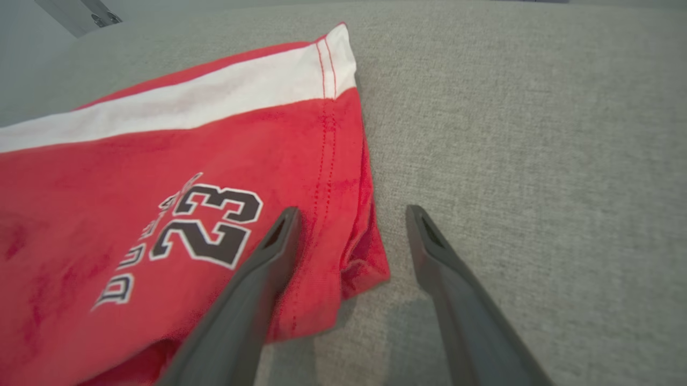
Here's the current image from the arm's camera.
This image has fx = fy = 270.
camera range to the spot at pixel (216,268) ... 8.9 cm.
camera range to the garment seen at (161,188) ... 13.2 cm.
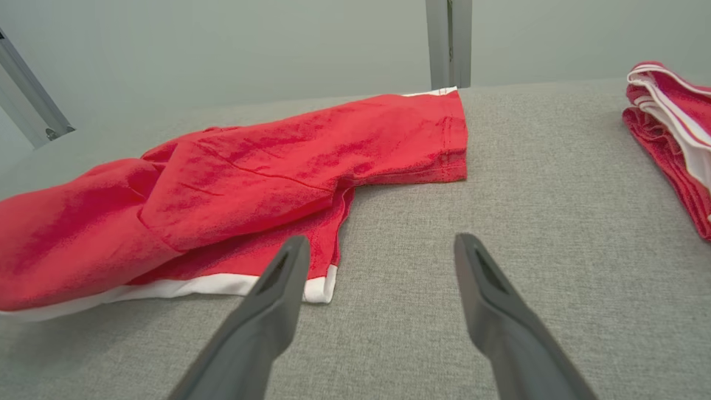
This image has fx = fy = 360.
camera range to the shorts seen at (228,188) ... 23.4 cm.
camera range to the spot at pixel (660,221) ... 20.5 cm.
